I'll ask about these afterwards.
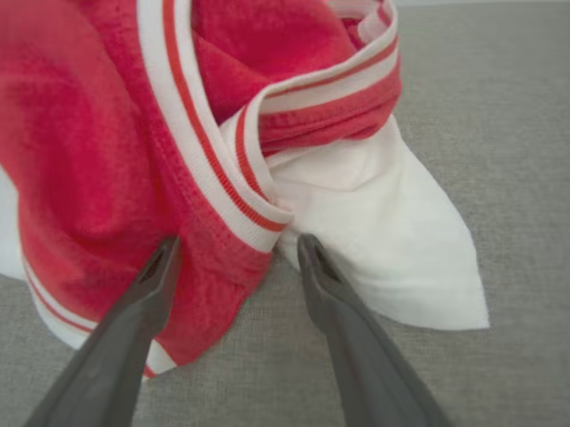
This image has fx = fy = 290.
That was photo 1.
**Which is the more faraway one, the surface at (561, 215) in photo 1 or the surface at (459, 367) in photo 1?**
surface at (561, 215) in photo 1

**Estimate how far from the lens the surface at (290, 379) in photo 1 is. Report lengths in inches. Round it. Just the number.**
4

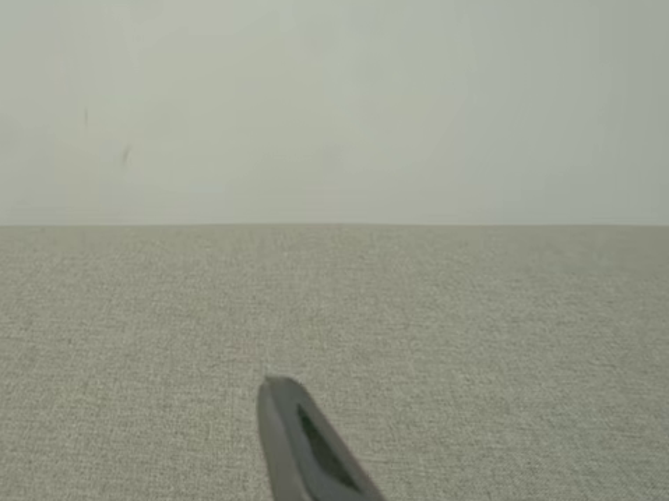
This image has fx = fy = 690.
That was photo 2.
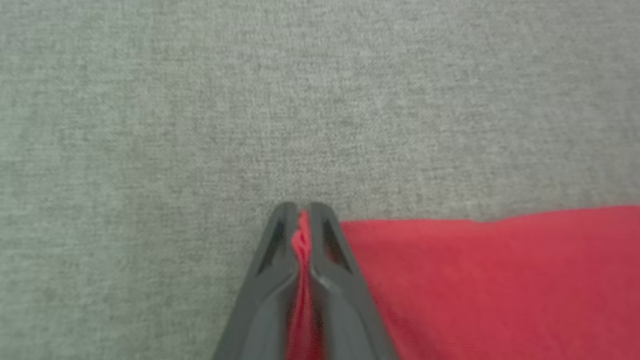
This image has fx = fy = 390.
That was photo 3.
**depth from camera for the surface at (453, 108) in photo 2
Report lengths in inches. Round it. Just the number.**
25

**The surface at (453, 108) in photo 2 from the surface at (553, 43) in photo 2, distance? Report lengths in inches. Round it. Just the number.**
3

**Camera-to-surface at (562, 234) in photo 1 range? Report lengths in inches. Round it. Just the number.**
6

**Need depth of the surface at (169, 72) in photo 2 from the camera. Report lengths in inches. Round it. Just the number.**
23

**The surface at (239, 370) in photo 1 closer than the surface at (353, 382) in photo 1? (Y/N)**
N

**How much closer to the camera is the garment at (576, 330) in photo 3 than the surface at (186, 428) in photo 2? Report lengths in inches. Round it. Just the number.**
6

